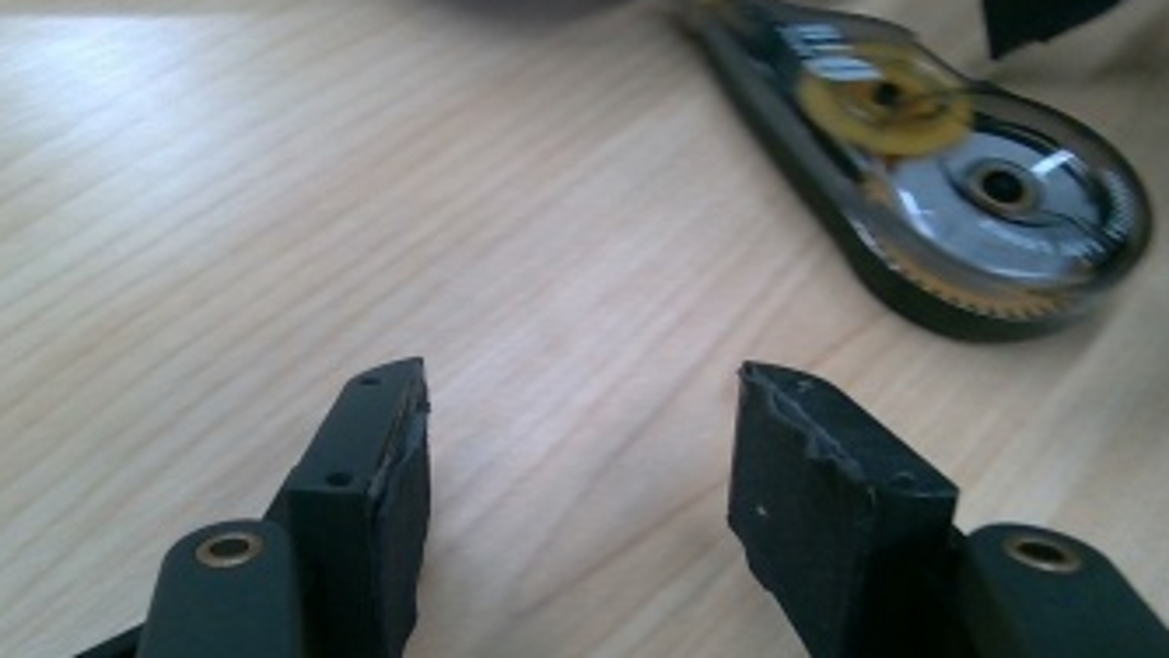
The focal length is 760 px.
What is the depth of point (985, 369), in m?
0.129
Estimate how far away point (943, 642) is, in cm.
6.6
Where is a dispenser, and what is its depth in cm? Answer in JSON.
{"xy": [957, 166], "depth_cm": 13.2}
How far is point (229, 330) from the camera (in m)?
0.125
